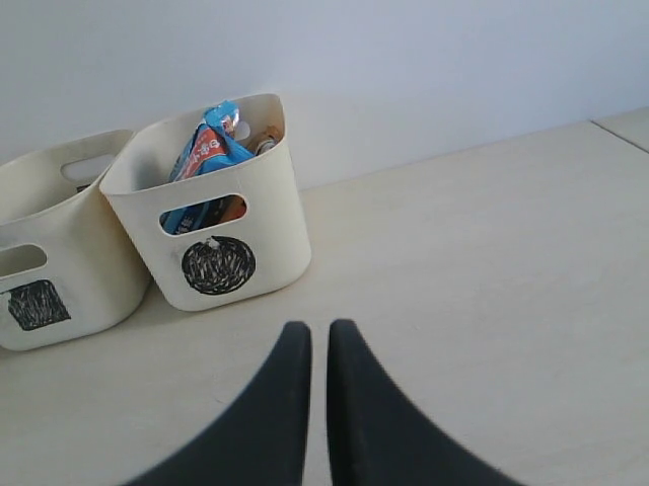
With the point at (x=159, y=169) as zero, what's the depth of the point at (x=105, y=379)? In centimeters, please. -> -17.2 cm.
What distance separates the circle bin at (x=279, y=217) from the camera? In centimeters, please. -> I'd say 45.9 cm.
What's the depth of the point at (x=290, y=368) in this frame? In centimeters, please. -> The point at (x=290, y=368) sits about 9.1 cm away.
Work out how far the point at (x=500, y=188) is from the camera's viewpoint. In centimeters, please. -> 57.1 cm.
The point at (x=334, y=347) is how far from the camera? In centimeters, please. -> Estimated at 10.2 cm.
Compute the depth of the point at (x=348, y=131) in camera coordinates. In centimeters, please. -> Roughly 66.0 cm from the viewpoint.
